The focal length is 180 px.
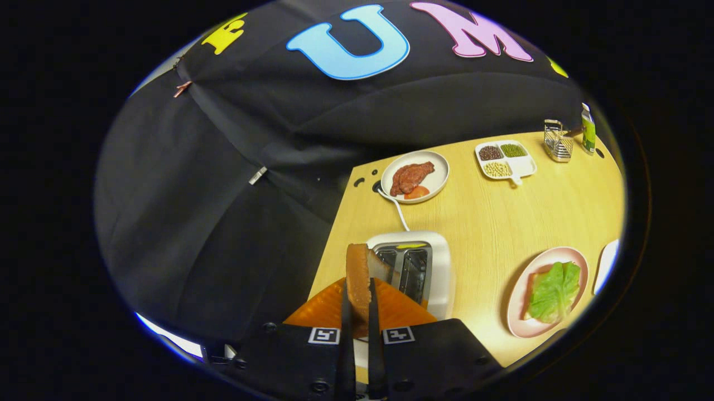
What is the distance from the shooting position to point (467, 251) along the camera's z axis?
0.309 m

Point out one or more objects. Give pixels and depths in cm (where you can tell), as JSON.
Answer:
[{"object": "pale wooden table", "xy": [502, 218], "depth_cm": 30.5}, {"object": "pink plate", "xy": [515, 312]}, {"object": "leafy greens", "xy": [555, 290]}, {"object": "white toaster", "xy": [429, 267], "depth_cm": 18.2}, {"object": "white plate", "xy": [438, 178], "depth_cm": 46.1}, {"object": "small wire rack", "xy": [558, 142]}]

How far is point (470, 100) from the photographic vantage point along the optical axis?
38.2cm

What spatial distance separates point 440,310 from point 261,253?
712 millimetres

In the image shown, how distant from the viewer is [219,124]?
0.520 meters

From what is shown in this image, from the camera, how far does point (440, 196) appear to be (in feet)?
1.401

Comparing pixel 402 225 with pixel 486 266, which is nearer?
pixel 486 266

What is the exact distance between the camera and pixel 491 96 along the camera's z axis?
1.108 ft

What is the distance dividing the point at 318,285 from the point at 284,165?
59.2cm

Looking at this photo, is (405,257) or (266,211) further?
(266,211)

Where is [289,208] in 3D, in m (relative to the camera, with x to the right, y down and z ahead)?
(-0.347, 0.002, 0.823)

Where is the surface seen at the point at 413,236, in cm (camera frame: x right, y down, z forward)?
(6.3, 4.1, 21.6)

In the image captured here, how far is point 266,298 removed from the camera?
1.933ft

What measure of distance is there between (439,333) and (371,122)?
0.622m

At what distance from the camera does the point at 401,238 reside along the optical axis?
8.72 inches

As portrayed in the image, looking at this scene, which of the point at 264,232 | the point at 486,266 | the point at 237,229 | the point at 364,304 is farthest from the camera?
the point at 264,232

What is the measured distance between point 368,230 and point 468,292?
0.989 feet

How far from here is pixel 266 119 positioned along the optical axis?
0.558 metres
